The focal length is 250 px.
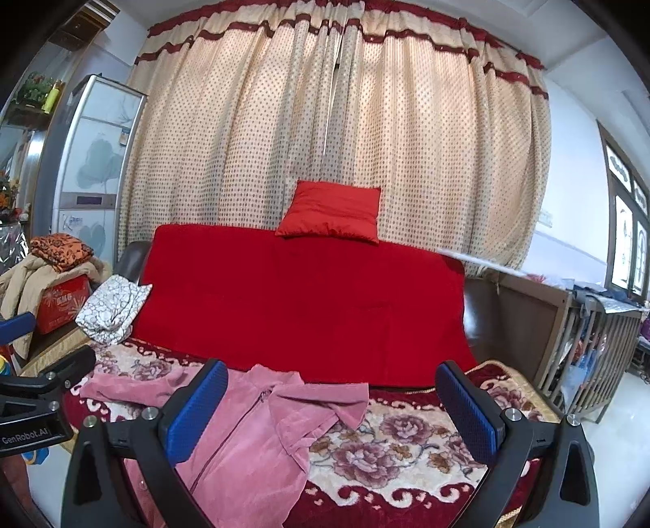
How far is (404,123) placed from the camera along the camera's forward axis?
102.6 centimetres

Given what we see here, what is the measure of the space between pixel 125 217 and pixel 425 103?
1787 millimetres

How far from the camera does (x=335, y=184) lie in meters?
1.12

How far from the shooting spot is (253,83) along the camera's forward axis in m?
0.95

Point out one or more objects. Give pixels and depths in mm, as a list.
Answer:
- garment (244, 439): 420 mm
- sofa (305, 305): 857 mm
- floral blanket (406, 447): 459 mm

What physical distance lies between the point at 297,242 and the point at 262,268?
0.545ft

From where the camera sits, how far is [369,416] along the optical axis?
57.8 cm

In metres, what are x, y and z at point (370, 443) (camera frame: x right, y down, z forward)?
(0.090, 0.353, 0.472)

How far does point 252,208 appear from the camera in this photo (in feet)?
3.71

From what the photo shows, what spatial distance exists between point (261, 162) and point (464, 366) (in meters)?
1.23

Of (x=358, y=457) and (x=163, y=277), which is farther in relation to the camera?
(x=163, y=277)

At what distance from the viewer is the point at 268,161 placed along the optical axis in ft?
3.53

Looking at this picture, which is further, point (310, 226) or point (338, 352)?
point (310, 226)

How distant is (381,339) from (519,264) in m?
0.94

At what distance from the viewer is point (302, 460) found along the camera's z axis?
0.38 metres

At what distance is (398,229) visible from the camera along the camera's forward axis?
45.19 inches

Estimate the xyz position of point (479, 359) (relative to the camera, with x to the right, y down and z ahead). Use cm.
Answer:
(57.9, 28.6, 81.3)
